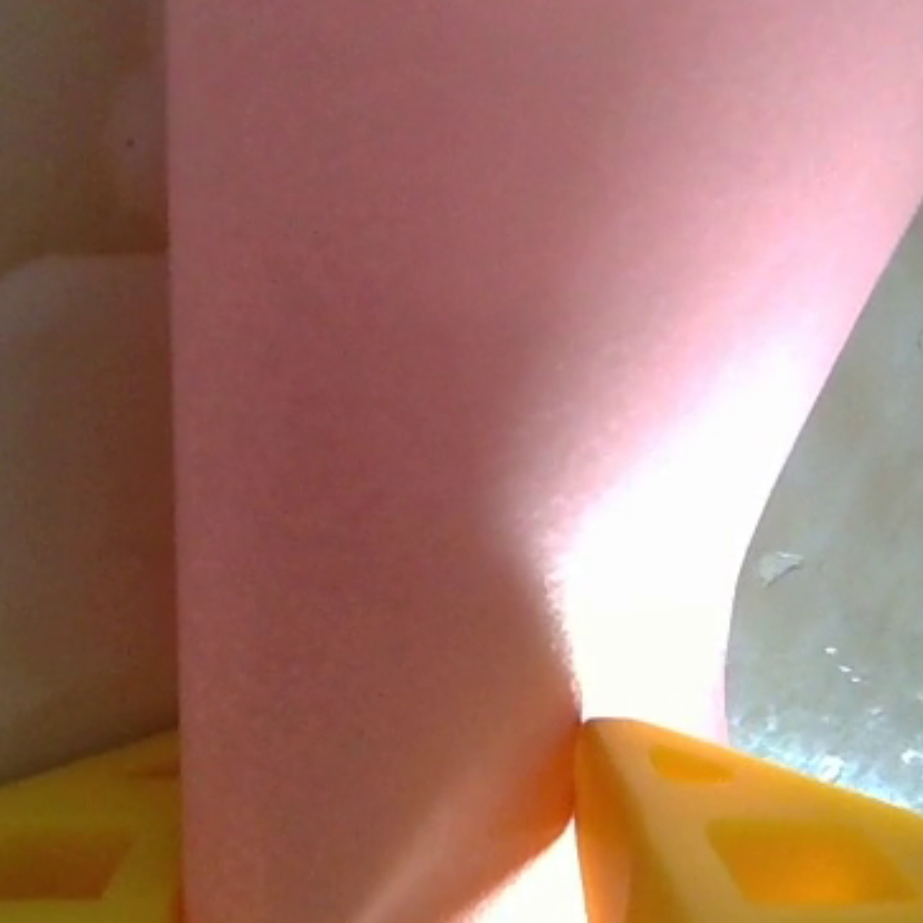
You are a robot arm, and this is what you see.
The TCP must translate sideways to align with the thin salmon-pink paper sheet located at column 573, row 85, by 0.013 meters to the right.
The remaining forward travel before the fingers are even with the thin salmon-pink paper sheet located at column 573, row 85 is 0.024 meters.
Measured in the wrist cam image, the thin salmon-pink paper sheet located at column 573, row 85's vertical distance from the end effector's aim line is 0.058 meters up.
